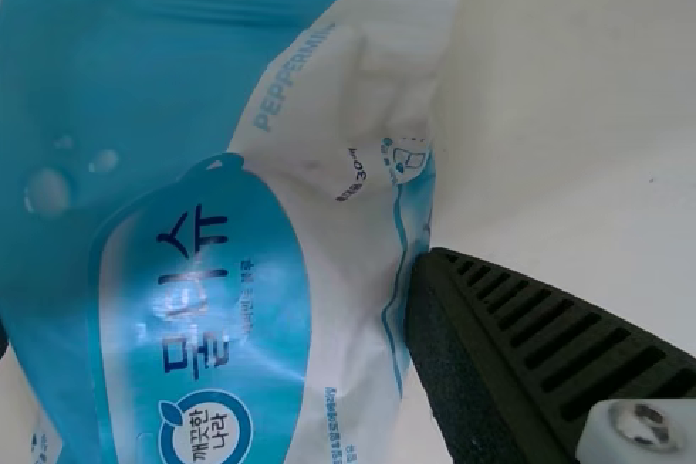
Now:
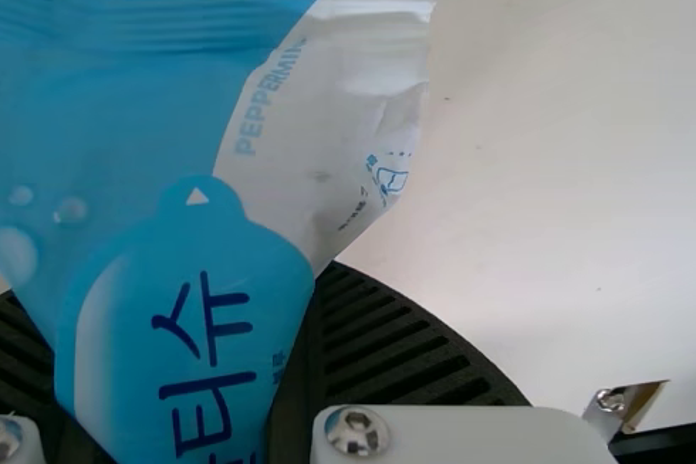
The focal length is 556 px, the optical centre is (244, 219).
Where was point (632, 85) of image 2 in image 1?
[645, 276]
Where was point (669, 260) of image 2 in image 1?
out of view
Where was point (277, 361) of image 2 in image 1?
on the gripper
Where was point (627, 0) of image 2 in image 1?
[605, 205]
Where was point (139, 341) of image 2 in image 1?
moved
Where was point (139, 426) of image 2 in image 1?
moved
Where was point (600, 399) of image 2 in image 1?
out of view
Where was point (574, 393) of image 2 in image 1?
out of view
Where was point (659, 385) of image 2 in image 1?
out of view
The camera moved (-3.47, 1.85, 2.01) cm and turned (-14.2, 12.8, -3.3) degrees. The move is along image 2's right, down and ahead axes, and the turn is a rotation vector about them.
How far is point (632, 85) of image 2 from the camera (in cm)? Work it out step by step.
Same point in image 1: (645, 276)
Lens distortion: small
Without the rotation = (645, 276) rotated by (14.2, -12.8, 3.3) degrees = (480, 156)
Shift in x = 480 - 632 = -152 px
Pixels from centre = 480 - 244 = 236 px
Depth = (focal length * move right - pixels from centre * move ahead) / shift = (556 * (-3.47) - 236 * 2.01) / (-152) = (-1929.32 - 474.36) / (-152) = -2403.68 / (-152) = 15.8 cm
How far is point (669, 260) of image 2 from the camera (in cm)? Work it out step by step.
Same point in image 1: out of view, so can't triangulate
Estimated depth ≈ 20.8 cm
